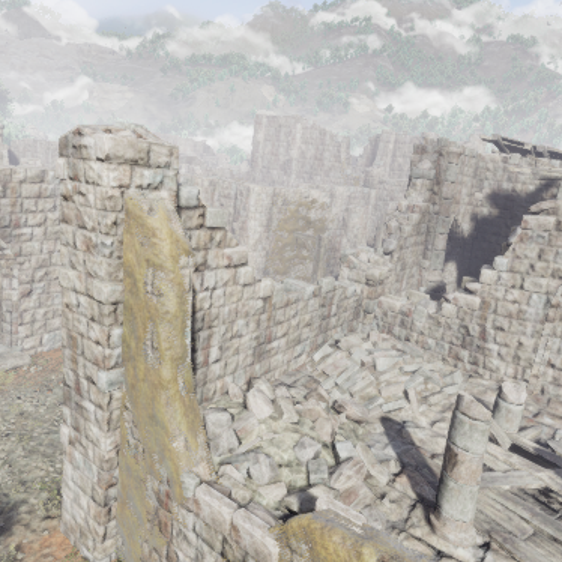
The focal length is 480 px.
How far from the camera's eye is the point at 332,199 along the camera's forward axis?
37.8 metres

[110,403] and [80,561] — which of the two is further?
[80,561]

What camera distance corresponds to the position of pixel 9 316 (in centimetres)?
1583

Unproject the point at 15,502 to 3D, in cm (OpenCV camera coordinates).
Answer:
(-532, 440, 989)

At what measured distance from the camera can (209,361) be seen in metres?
10.1

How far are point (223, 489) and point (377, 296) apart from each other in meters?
9.68

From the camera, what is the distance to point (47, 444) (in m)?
11.9

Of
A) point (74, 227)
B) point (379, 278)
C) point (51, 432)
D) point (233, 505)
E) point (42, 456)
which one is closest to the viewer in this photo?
point (233, 505)

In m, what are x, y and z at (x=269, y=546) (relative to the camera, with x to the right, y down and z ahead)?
(-0.14, 3.28, 6.23)

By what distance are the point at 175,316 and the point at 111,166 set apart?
2.40m

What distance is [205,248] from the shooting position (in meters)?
9.19

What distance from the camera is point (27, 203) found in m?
15.2

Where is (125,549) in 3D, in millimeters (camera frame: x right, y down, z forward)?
(-2659, 4540, 8501)

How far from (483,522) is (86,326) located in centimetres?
725

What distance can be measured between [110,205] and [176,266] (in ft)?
4.44

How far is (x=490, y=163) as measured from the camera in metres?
22.3

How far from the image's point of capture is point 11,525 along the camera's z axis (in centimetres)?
932

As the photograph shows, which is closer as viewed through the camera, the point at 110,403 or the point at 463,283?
the point at 110,403

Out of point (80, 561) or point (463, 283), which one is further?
point (463, 283)

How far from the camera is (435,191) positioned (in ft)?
59.5

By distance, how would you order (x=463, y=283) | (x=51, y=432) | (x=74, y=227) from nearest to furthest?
(x=74, y=227) < (x=51, y=432) < (x=463, y=283)

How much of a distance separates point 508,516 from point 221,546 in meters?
4.81

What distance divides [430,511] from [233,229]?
756 inches
